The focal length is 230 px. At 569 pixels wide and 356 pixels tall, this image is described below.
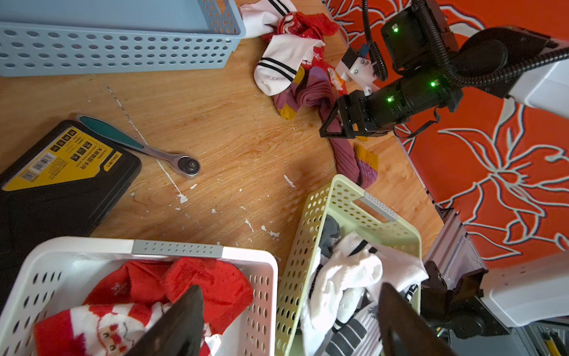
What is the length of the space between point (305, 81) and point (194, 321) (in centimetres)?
42.8

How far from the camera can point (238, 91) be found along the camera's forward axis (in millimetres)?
407

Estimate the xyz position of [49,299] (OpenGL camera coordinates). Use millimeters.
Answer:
(-209, -100, -214)

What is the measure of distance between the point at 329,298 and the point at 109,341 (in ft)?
0.715

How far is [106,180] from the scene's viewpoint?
259 millimetres

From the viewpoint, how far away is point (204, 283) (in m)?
0.242

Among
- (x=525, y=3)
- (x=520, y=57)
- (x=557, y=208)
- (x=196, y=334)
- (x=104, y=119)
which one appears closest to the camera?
(x=196, y=334)

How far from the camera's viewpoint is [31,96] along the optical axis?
0.873 feet

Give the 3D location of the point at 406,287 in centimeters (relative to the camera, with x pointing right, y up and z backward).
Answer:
(17.7, -14.6, -33.6)

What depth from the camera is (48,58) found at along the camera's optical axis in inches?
9.97

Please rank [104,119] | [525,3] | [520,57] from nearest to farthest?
[520,57] → [104,119] → [525,3]

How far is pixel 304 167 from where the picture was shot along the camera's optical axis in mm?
434

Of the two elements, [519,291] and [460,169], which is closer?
[519,291]

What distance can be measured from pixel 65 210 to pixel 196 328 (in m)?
0.237

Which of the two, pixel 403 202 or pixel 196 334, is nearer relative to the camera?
pixel 196 334

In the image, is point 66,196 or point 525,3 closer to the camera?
point 66,196

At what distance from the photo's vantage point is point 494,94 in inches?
9.65

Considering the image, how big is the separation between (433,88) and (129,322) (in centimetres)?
41.7

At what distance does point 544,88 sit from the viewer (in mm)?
217

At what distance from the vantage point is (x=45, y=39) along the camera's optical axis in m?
0.232

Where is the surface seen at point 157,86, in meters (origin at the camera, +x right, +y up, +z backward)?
(-0.188, 0.128, -0.338)

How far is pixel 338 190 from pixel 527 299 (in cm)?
27.8

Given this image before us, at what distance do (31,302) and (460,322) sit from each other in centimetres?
52.9
